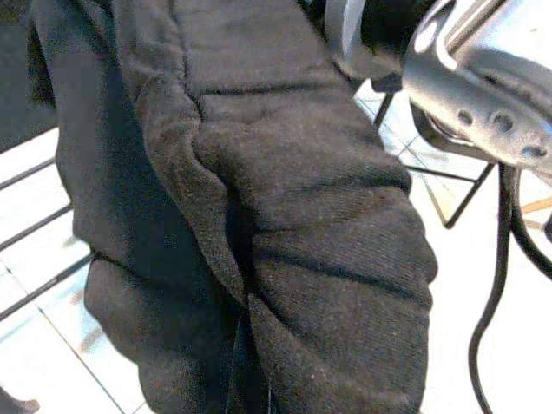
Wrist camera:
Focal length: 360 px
Prompt: Need the farther of the spot at (507, 90) and the spot at (81, 309) from the camera.
Response: The spot at (81, 309).

Prompt: Camera-to-spot at (342, 364) range?
Response: About 6.6 centimetres.

Prompt: How far from the spot at (81, 309) is the spot at (12, 305)?
Response: About 13.5 centimetres.

Prompt: Determine whether the spot at (6, 301) or the spot at (444, 226) is closer to the camera.
Response: The spot at (6, 301).

Prompt: Report the point-to-point distance between the spot at (6, 301) and the spot at (342, 364).
Response: About 89.9 centimetres.

Prompt: Please report the distance between the lens and the spot at (12, 305).
Response: About 73.2 centimetres.

Prompt: The spot at (35, 377) and the spot at (444, 226): distance?
Response: About 111.3 centimetres.

Prompt: What distance separates the spot at (35, 377) from the camera?
Response: About 67.8 centimetres.

